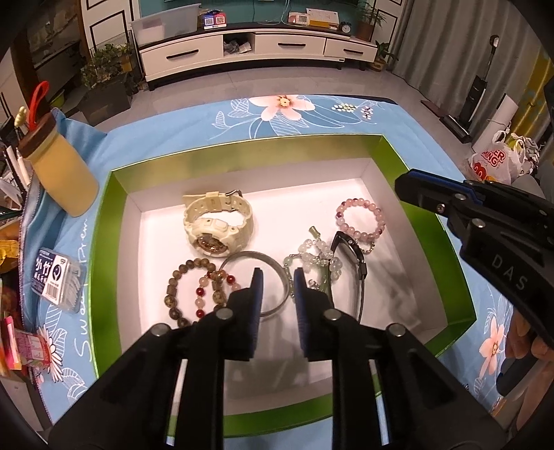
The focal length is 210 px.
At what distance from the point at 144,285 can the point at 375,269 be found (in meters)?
0.230

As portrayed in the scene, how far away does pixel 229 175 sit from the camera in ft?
0.648

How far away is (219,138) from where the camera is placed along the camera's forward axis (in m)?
0.280

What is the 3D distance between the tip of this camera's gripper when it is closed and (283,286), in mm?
59

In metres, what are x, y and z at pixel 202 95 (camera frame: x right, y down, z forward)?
(-0.487, -0.811, 1.166)

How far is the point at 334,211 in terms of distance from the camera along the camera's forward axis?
22.8 centimetres

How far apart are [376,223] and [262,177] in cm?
13.6

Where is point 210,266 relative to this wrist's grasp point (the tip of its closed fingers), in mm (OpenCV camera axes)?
(-58, 6, 46)

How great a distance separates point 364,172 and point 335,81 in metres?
1.653

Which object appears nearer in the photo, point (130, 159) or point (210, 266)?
point (210, 266)

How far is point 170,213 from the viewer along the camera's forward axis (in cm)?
21.0

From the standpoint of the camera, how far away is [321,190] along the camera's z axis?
0.239m

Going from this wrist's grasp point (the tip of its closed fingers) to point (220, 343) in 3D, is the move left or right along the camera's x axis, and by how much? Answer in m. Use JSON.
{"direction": "left", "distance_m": 0.020}

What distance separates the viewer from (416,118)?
1299 mm

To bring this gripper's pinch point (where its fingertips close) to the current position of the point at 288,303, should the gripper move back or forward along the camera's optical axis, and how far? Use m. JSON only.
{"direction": "forward", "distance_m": 0.046}

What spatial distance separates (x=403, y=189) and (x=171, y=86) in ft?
5.711

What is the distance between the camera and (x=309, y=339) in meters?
0.069

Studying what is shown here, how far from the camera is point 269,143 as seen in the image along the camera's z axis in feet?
0.579

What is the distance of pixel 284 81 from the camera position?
133.1 centimetres

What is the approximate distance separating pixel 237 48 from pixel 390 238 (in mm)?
1728

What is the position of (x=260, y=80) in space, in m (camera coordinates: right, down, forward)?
(-0.120, -1.013, 1.313)

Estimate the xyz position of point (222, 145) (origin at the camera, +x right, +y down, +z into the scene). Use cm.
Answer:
(-4.6, -6.1, 16.6)

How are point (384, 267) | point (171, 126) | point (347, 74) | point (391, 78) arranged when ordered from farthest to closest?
point (391, 78)
point (347, 74)
point (171, 126)
point (384, 267)

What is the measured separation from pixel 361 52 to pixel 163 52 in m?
1.694

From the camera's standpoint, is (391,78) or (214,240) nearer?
(214,240)

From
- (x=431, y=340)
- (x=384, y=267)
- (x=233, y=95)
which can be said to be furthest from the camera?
(x=233, y=95)

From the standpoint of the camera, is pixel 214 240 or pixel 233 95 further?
pixel 233 95
